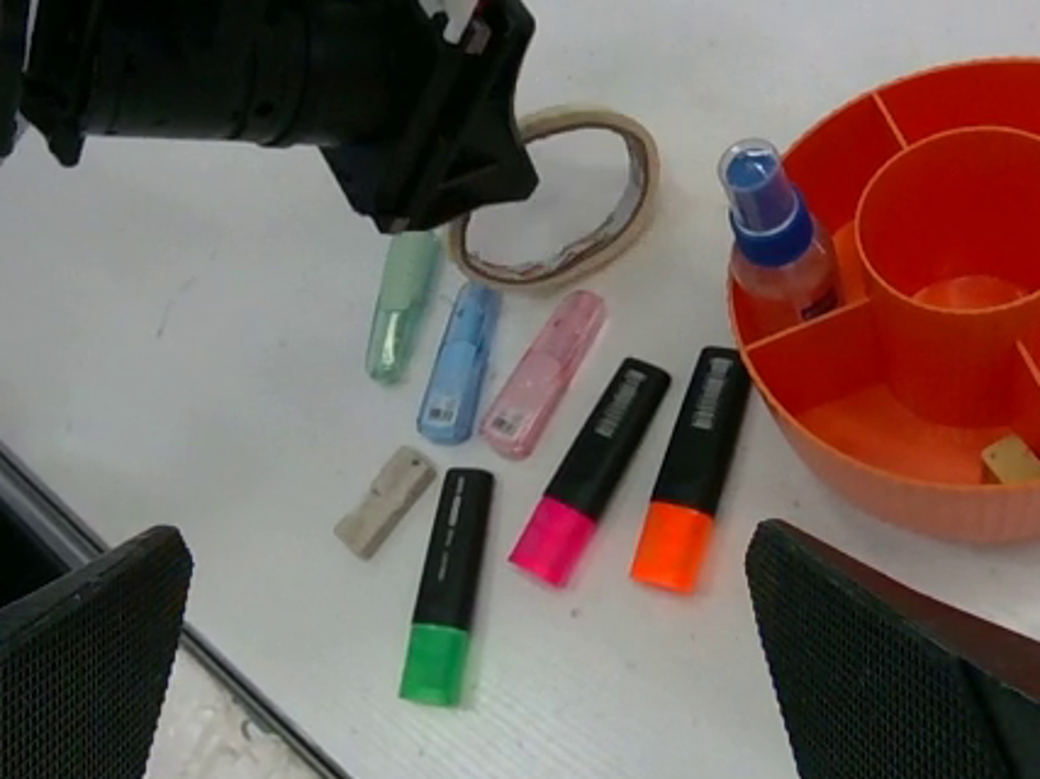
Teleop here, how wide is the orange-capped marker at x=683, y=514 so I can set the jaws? 2.5cm
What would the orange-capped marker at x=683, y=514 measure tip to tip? 10.4cm
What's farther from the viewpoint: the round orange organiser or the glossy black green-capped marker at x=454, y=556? The glossy black green-capped marker
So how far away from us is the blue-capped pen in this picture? 45.4cm
